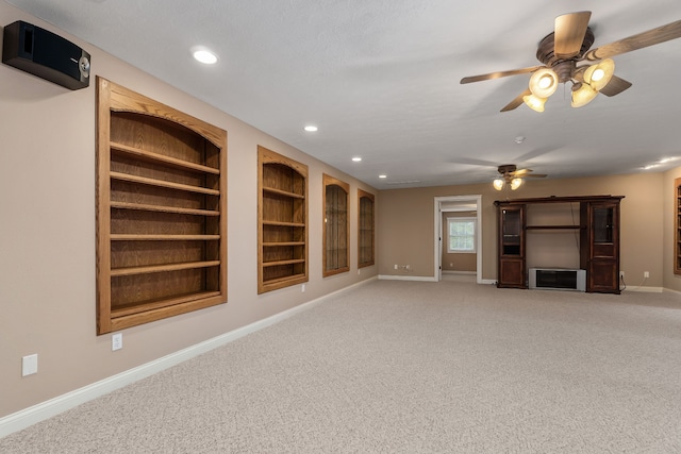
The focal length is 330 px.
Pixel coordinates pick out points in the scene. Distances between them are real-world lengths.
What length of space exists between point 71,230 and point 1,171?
0.51 meters

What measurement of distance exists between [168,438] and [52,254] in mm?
1392

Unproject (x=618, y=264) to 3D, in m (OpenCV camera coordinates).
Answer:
(5.46, 0.73, 6.57)

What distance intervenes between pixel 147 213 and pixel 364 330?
8.89 feet

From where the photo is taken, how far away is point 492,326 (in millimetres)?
4250

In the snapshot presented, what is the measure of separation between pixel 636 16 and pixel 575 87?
1.50 feet

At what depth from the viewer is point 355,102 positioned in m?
3.30

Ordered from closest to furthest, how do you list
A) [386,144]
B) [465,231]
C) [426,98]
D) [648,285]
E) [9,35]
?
[9,35], [426,98], [386,144], [648,285], [465,231]

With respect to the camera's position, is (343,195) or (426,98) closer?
(426,98)

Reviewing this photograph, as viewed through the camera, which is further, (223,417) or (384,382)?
(384,382)

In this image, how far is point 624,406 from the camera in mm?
2264

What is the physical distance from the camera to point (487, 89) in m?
2.99

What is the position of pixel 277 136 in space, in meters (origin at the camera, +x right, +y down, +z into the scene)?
(-0.84, -1.21, 4.46)

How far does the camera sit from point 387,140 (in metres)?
4.61

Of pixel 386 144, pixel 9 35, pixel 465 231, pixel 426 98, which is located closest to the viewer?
pixel 9 35

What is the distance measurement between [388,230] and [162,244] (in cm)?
651

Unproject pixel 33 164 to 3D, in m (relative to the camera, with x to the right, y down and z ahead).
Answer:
(-1.92, -0.39, 2.09)

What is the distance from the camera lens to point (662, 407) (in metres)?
2.25

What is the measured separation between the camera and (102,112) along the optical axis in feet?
8.08

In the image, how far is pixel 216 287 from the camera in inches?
141

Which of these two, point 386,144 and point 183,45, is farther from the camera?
point 386,144

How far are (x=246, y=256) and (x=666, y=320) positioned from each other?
5.64 meters

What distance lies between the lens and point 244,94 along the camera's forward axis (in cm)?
315
